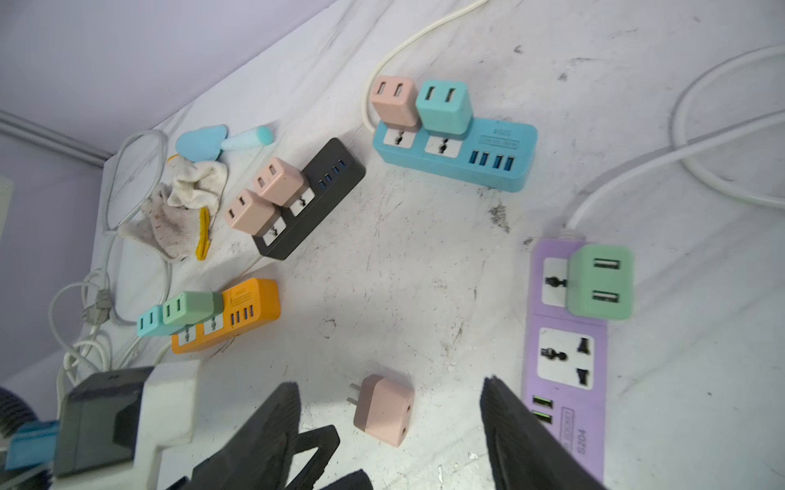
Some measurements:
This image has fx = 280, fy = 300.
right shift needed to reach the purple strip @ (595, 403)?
Yes.
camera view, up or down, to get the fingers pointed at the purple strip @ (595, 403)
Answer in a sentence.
Move down in the image.
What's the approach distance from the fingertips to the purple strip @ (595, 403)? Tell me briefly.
56 mm forward.
